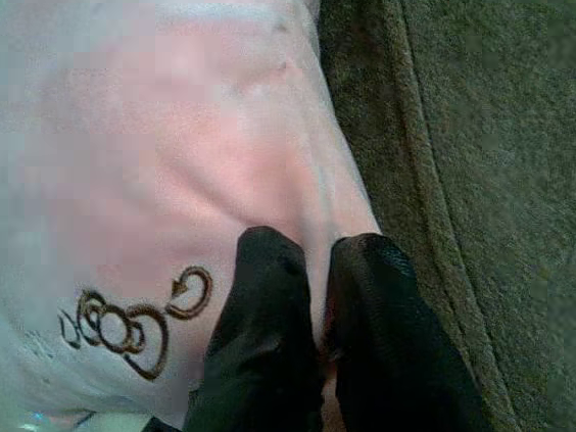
Measured from the camera, the dark embroidered bow motif located at x=128, y=323 is 0.11 m away.
Measured from the camera, the point at x=132, y=127 is 0.12 m away.
The photo places the point at x=20, y=160 at a depth of 0.14 m.
Seen from the camera, of the point at x=46, y=398 and the point at x=221, y=27 the further one is the point at x=46, y=398.
The distance between the lens and the point at x=55, y=98 is 0.13 m.
